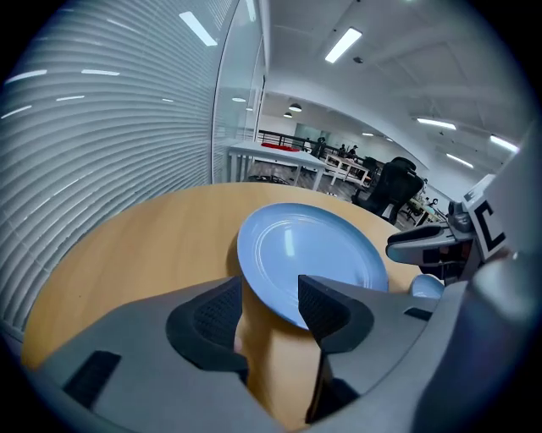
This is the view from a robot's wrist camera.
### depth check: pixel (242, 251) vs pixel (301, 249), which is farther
pixel (301, 249)

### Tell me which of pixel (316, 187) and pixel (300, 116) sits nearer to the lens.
pixel (316, 187)

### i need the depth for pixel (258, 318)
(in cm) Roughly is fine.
13

